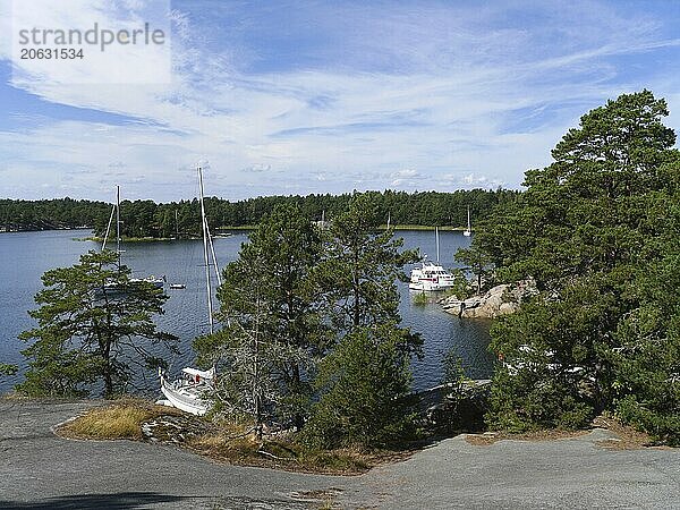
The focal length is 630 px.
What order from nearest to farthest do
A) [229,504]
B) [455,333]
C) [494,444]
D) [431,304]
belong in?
[229,504] < [494,444] < [455,333] < [431,304]

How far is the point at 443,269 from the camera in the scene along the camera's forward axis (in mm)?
71500

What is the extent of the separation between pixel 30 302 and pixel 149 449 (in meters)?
43.2

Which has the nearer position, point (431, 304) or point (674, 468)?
point (674, 468)

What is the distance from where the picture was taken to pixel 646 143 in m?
17.7

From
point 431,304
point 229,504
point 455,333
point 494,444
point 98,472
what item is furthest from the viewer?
point 431,304

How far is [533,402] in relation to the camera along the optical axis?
18.1m

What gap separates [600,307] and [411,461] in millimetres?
6625

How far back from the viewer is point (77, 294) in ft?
70.9

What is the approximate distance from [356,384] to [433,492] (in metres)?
4.49

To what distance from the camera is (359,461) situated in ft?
49.5

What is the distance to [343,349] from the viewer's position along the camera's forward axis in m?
17.0

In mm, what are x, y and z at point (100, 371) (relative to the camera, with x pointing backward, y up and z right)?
(-21062, -3877, -8000)

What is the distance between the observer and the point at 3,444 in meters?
13.4

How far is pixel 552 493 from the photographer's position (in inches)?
412

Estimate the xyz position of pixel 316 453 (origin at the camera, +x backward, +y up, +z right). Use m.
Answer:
(-15.27, -4.81, -0.56)

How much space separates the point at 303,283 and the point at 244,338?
3321 millimetres

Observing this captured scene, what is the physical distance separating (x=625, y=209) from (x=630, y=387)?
482cm

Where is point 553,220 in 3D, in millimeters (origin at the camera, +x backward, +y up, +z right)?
(-19219, 1053, 6506)

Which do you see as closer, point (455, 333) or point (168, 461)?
point (168, 461)

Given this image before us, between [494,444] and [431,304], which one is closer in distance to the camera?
[494,444]

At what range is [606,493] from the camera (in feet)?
33.8

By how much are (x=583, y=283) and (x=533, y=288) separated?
350cm
